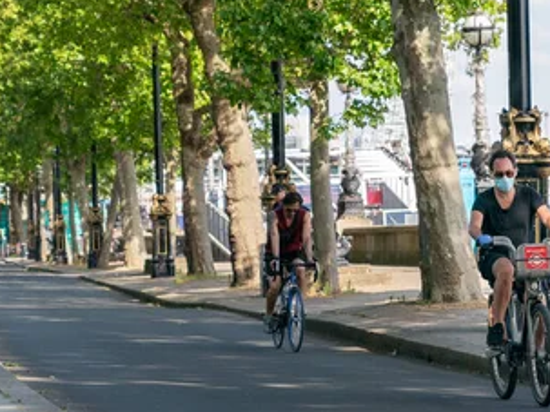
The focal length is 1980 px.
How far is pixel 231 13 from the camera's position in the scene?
30.6m

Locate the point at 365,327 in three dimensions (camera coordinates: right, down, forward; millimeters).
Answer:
(987, 1324, 21574)

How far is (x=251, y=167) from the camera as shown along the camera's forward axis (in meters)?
39.0

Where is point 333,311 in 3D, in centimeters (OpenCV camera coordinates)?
(76, 138, 2602)

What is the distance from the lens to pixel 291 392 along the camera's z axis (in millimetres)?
14476

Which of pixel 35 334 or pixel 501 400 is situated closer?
pixel 501 400

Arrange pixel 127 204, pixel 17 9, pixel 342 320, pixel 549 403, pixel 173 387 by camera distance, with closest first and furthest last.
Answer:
1. pixel 549 403
2. pixel 173 387
3. pixel 342 320
4. pixel 17 9
5. pixel 127 204

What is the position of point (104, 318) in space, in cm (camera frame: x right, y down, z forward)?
(-256, 169, 2993)

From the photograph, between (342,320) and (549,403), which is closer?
(549,403)

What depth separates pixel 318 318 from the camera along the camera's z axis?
80.0ft

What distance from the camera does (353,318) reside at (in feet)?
77.8

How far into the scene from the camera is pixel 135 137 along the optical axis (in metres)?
59.3

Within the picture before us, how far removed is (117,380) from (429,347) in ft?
11.0

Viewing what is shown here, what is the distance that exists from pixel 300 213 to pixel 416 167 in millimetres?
4255

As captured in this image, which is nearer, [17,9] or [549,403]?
[549,403]

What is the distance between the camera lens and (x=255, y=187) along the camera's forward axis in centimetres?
3877

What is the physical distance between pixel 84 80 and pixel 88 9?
1427 centimetres

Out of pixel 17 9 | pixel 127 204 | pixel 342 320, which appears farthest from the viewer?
pixel 127 204

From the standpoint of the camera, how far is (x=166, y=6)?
4320 centimetres

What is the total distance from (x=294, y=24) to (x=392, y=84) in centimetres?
339

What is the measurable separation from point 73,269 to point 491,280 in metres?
59.7

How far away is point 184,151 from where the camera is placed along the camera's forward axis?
4657cm

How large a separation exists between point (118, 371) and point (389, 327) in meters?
4.45
